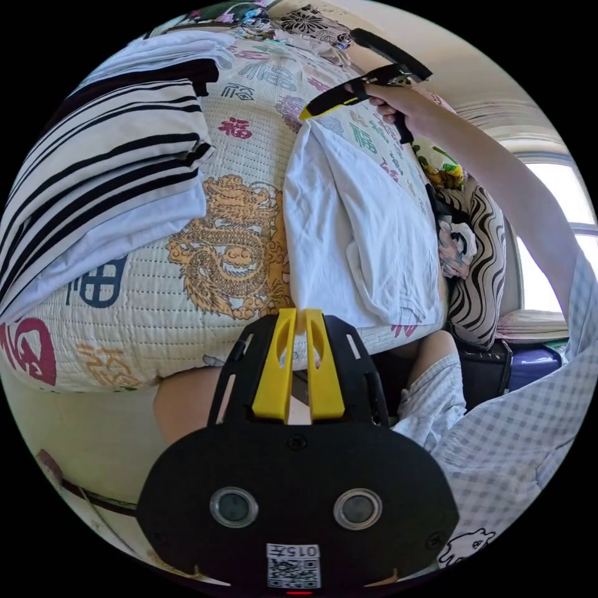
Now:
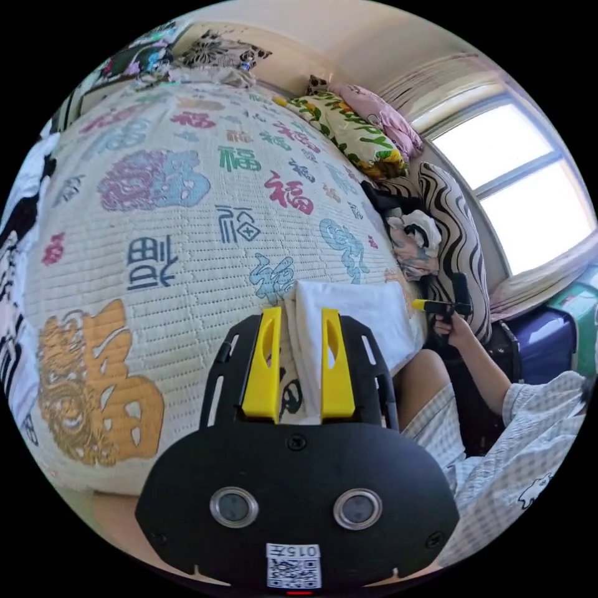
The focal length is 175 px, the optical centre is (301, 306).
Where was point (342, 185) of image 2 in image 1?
[416, 182]
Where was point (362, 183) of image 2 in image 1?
[427, 185]
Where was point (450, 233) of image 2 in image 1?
[484, 250]
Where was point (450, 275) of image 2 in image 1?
[475, 283]
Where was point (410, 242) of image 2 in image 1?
[453, 246]
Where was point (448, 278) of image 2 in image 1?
[473, 285]
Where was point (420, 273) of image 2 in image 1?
[453, 273]
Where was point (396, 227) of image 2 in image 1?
[445, 230]
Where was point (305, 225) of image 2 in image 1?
[399, 205]
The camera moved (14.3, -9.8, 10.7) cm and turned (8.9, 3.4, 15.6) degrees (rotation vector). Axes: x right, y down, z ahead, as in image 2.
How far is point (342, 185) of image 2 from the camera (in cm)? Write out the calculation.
Match in image 1: (416, 182)
Lens distortion: too large to triangulate
Depth by eye: about 46.7 cm
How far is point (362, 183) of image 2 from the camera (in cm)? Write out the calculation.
Match in image 1: (427, 185)
Lens distortion: too large to triangulate
Depth by eye: about 61.1 cm
